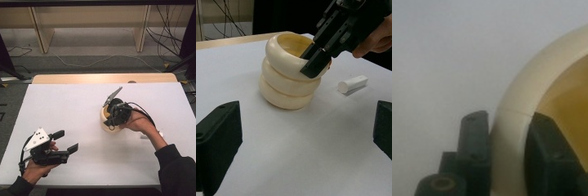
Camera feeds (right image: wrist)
**Compare the depth of the spot at x=573, y=185 and the spot at x=476, y=13; which is closer to the camera? Format: JSON**
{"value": "spot at x=573, y=185"}

**Which is more close to camera, the spot at x=507, y=134 or the spot at x=501, y=25? Format: JSON**
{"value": "spot at x=507, y=134"}

**Check whether the distance from the camera to the spot at x=401, y=123 exceeds 30 cm. Format: JSON**
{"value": false}

**Let me know the depth of the spot at x=471, y=13. Give it in centimetres. Format: JSON**
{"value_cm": 21.9}

**Please report the distance between the lens and the spot at x=522, y=22. Give it in centimetres. Format: JSON**
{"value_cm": 21.8}

**Measure the spot at x=401, y=123 to the spot at x=573, y=185, straight line. Give it in centimetres. Format: JSON**
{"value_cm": 14.8}

